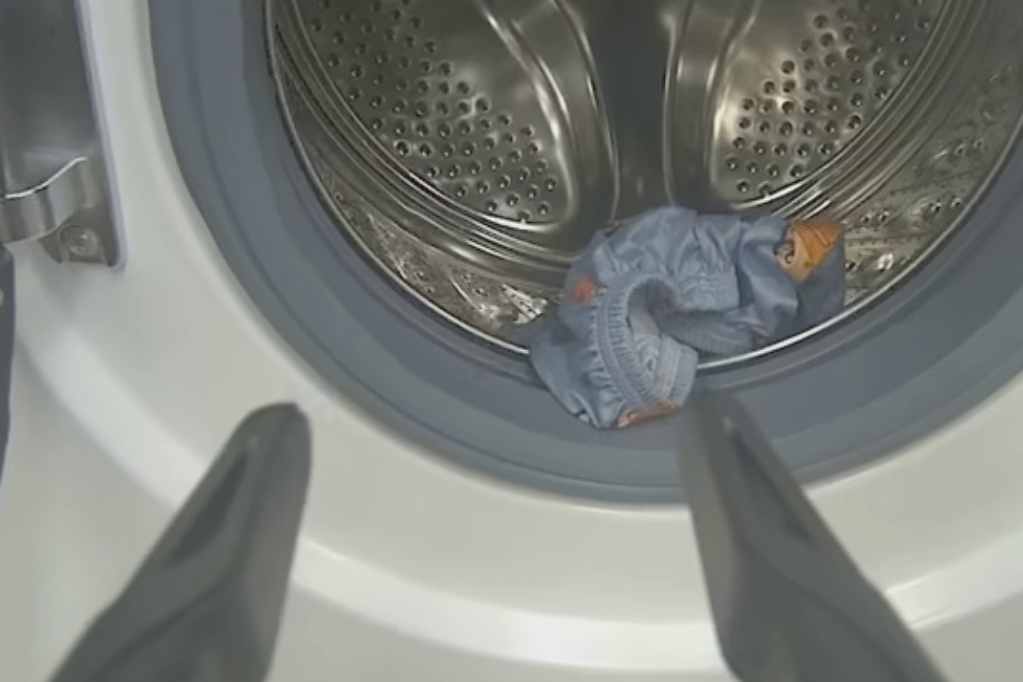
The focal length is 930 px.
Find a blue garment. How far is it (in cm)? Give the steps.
Pixel: (685, 293)
Edges: (543, 379), (787, 231)
Size in the image = √((787 − 543)² + (379 − 231)²) = 285 px
Physical size ≈ 13.0 cm
Depth = focal length × physical size / size in the image = 930 × 13.0 / 285 = 42.4 cm
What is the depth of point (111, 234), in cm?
32.2
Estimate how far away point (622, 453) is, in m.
0.380
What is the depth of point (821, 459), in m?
0.369
